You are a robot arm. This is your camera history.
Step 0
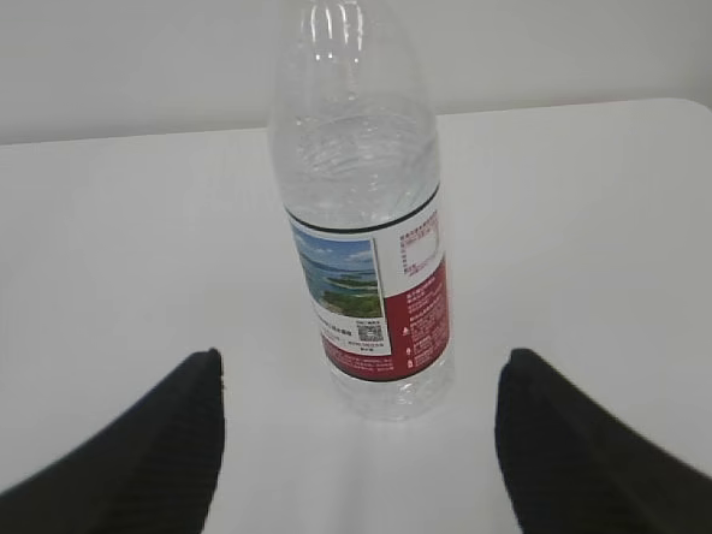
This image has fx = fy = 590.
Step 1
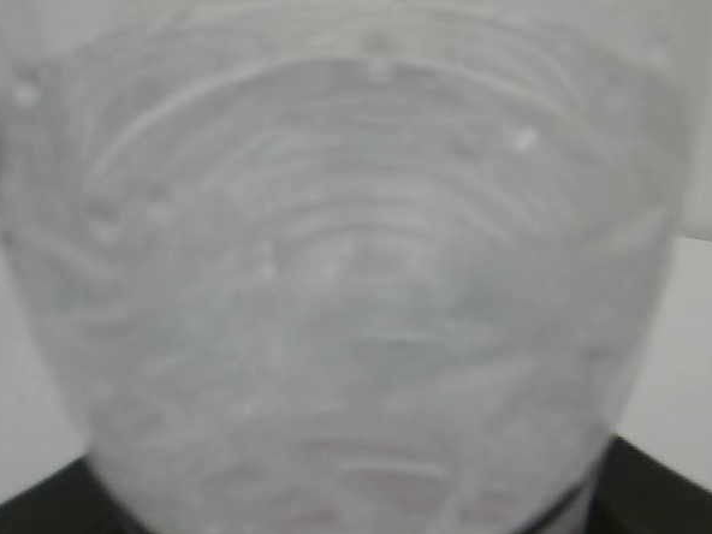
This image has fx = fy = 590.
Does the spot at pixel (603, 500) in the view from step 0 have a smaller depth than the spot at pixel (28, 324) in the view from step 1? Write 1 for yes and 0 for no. 1
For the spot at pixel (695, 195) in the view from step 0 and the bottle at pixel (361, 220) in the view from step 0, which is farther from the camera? spot at pixel (695, 195) in the view from step 0
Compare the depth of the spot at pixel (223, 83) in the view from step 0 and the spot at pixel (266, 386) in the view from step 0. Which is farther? spot at pixel (223, 83) in the view from step 0
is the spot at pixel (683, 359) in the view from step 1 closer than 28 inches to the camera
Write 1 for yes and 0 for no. 1
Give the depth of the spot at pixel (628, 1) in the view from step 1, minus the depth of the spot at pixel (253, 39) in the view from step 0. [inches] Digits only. -5
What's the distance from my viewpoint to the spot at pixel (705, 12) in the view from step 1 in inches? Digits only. 14
